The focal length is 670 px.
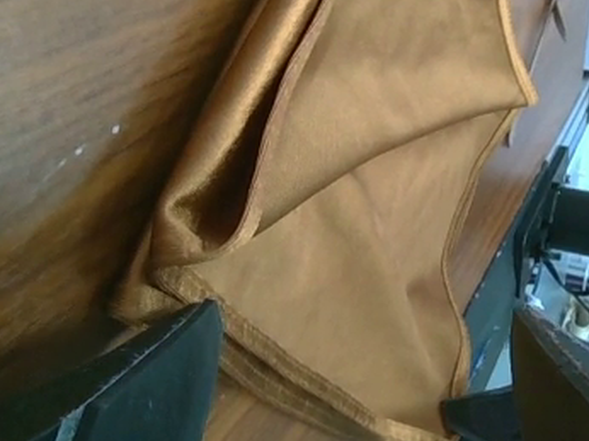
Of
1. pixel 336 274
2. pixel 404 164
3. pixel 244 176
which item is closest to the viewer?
pixel 244 176

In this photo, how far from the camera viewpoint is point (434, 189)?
0.328 meters

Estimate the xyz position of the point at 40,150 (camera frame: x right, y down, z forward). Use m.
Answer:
(-0.046, -0.013, 0.129)

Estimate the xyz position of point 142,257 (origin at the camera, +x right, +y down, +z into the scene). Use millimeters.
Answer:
(-33, 8, 152)

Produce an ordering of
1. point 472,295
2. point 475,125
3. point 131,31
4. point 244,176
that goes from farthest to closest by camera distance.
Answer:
point 472,295, point 475,125, point 244,176, point 131,31

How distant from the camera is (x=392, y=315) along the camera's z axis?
0.939ft

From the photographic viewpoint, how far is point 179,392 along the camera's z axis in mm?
126

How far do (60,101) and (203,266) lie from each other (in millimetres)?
59

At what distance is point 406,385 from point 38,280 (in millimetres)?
204

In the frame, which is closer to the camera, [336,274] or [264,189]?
[264,189]

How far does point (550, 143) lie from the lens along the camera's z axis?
627 millimetres

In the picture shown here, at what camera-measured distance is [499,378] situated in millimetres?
584

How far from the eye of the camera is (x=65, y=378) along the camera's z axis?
104mm

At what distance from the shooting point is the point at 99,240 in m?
0.146

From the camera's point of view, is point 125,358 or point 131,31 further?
point 131,31

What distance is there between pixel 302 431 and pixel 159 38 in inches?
6.29

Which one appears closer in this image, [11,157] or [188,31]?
[11,157]

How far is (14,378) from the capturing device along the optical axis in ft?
0.441

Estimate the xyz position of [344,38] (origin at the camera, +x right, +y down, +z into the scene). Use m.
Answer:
(0.016, -0.059, 0.213)

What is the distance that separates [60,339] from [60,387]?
0.144 ft

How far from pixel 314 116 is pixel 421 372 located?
0.162m

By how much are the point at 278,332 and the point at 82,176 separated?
0.318 ft

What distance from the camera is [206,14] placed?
159mm
